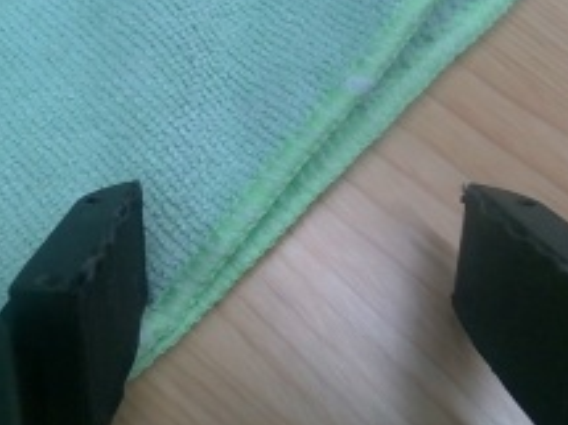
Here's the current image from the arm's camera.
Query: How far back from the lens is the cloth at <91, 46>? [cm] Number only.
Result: 12.6
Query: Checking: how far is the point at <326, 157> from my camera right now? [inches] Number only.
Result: 4.7
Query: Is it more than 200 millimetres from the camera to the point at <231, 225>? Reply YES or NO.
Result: NO.
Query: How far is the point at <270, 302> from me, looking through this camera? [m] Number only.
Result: 0.110
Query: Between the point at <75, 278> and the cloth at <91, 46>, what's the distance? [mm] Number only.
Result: 78
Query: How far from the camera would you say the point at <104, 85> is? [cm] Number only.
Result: 12.2
